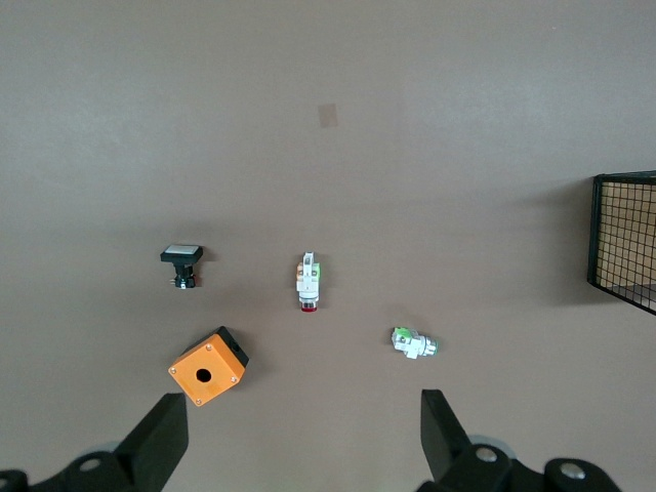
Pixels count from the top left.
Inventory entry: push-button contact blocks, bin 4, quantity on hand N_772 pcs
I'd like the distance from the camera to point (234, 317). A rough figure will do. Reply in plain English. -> Its depth is about 601 mm.
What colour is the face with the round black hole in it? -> Orange
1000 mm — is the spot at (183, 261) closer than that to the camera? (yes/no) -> yes
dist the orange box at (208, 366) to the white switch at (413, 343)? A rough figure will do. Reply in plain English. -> They're about 289 mm apart.
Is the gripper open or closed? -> Open
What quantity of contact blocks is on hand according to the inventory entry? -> N_772 pcs
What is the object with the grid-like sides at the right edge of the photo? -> It is a wire mesh basket with a black frame.
